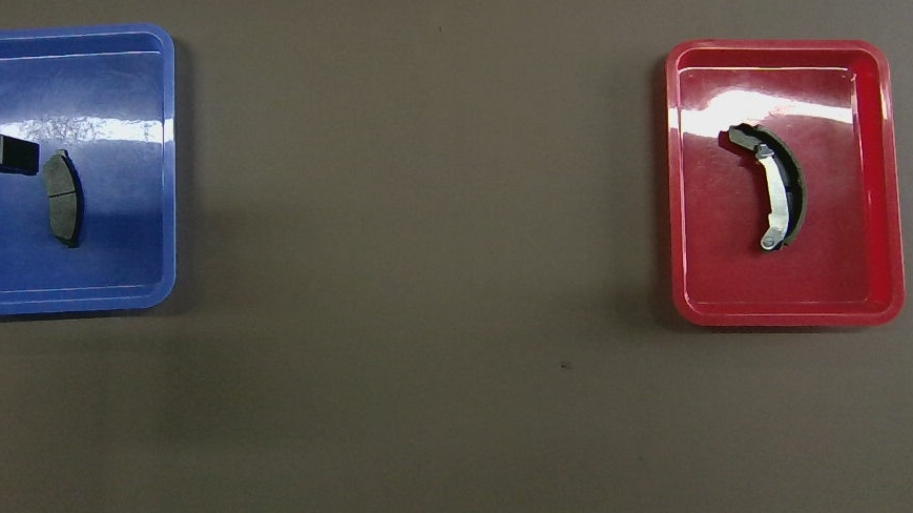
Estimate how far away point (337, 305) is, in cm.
84.1
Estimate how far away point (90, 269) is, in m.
0.843
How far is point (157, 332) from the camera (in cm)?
83.9
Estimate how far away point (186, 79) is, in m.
0.869
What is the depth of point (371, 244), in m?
0.850
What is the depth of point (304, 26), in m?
0.884
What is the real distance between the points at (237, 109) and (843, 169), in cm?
72.7
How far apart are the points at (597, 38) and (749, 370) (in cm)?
43.1
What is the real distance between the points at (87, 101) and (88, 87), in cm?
1.7
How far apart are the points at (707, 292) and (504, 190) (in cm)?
26.4
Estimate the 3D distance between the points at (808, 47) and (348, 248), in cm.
59.2
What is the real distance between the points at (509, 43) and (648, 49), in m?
0.171
